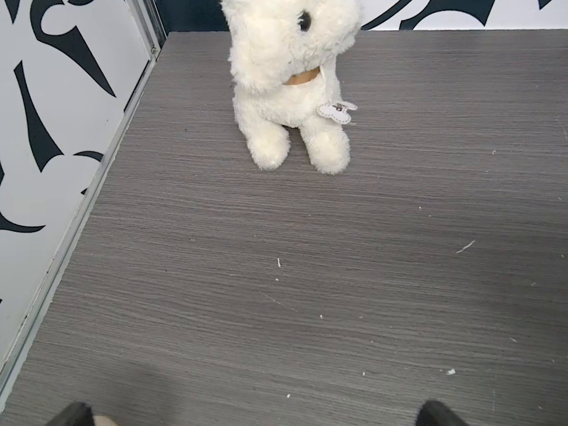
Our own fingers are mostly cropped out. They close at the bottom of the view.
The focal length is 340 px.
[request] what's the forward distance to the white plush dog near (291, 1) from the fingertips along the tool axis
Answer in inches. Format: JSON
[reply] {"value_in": 9.2}
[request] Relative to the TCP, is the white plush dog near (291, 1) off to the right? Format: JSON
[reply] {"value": true}
